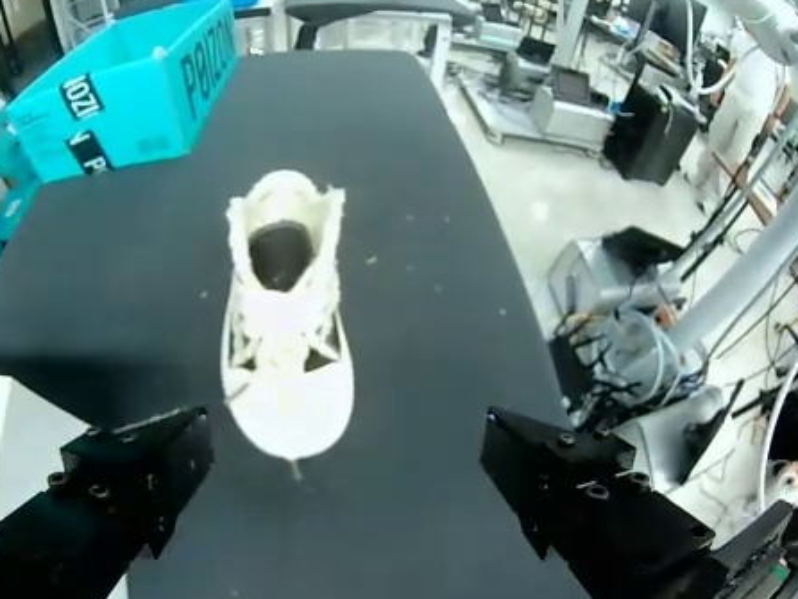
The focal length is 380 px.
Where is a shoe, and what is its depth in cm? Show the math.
Position in the image: (283, 312)
Endpoints: (224, 323), (342, 323)
Size in the image = 342 - 224 = 118 px
Real size ≈ 8.1 cm
Distance = focal length · real size / size in the image = 380 · 8.1 / 118 = 26.1 cm
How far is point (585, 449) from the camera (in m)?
0.07
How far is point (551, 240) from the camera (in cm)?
142.1
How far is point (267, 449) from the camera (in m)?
0.25
